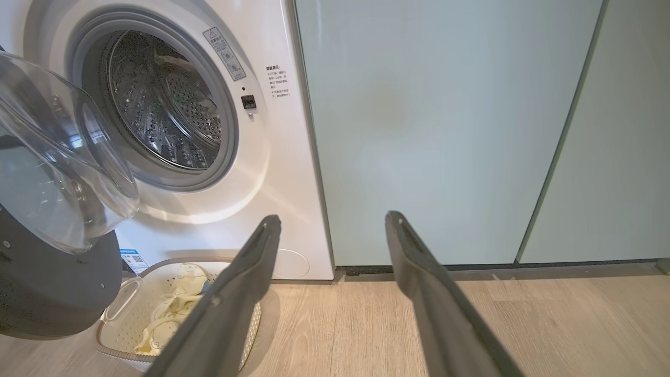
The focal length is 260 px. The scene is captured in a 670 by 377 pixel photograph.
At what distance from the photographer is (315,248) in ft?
1.943

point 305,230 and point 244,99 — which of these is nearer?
point 244,99

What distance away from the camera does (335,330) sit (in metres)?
0.567

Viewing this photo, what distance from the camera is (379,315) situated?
58.6 centimetres

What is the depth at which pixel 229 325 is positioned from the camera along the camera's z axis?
0.214 feet

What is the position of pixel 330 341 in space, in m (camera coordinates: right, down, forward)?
(-0.004, 0.331, 0.546)

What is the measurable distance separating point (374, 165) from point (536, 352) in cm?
49.0

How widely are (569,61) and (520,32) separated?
0.300 feet

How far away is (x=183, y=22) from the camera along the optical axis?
1.237 ft

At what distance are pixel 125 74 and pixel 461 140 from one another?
2.233 feet

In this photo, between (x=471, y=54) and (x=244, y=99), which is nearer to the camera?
(x=471, y=54)

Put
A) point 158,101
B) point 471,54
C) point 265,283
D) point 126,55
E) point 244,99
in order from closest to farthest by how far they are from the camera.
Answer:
point 265,283 < point 471,54 < point 244,99 < point 126,55 < point 158,101

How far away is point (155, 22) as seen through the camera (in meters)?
0.376

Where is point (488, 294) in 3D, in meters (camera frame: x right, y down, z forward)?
(0.374, 0.257, 0.603)

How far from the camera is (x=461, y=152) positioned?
43.9cm

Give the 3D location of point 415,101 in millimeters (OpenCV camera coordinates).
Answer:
(130, -135, 399)

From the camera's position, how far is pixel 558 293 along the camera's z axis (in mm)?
582

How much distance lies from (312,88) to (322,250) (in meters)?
0.358

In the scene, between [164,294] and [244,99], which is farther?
[164,294]

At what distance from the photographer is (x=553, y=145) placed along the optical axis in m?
0.422

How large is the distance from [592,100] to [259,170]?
575mm

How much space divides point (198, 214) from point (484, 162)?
0.604 metres

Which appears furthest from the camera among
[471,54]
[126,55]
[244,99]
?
[126,55]
